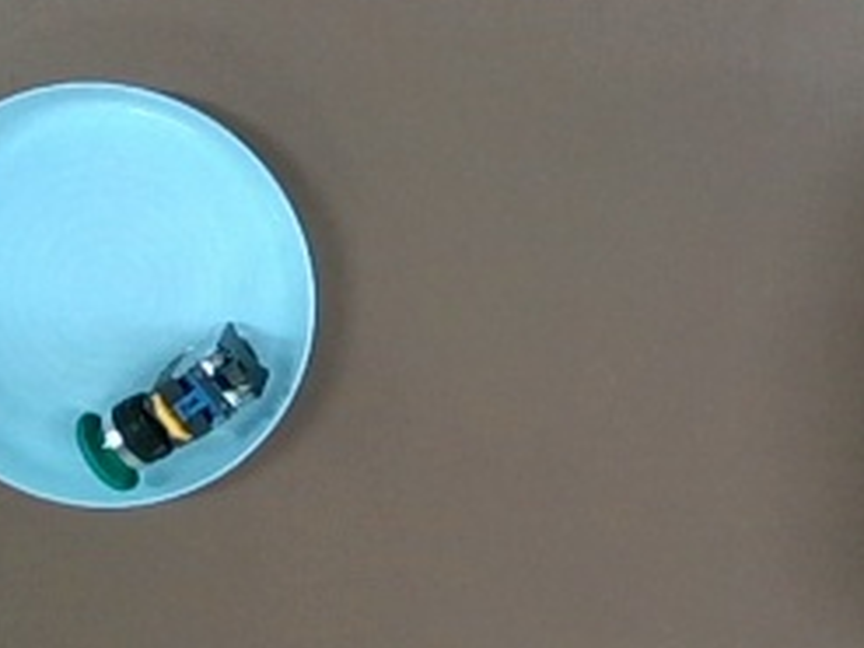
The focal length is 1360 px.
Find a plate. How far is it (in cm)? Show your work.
Pixel: (85, 232)
Edges: (97, 85), (97, 506)
Size in the image = 506 - 85 = 421 px
Physical size ≈ 18.1 cm
Depth = focal length × physical size / size in the image = 1360 × 18.1 / 421 = 58.5 cm
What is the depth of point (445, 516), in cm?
60.4
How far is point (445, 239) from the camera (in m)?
0.587
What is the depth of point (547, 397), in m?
0.596
